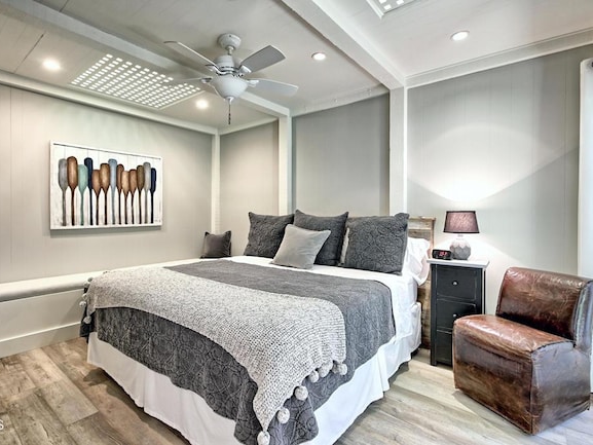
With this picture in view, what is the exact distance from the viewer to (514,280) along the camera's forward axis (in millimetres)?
2441

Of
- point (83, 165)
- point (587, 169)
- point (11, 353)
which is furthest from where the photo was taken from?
point (83, 165)

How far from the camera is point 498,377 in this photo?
6.70 feet

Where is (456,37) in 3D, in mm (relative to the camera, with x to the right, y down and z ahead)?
(1253, -1448, 2563)

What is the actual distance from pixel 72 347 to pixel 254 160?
10.1 ft

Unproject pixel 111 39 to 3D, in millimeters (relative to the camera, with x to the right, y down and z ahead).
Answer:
(-1401, -1384, 2411)

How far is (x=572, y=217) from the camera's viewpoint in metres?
2.56

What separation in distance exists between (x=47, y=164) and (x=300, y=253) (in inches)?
114

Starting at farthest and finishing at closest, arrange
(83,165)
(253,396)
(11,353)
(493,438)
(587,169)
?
(83,165)
(11,353)
(587,169)
(493,438)
(253,396)

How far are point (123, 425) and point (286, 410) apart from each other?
1.26 m

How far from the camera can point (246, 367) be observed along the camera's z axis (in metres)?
1.36

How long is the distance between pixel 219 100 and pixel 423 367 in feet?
11.4

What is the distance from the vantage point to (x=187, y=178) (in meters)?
4.77

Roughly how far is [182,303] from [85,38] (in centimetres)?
204

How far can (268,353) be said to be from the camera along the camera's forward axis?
4.34 feet

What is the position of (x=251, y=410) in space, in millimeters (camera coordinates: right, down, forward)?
(-185, 765, 1311)

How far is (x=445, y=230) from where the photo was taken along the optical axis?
9.17ft

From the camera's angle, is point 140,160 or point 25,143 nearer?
point 25,143

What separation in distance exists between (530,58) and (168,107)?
3.77 m

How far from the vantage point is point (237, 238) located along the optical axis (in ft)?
16.0

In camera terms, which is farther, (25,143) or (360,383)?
(25,143)

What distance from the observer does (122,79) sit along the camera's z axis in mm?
3165

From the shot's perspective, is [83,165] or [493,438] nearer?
[493,438]
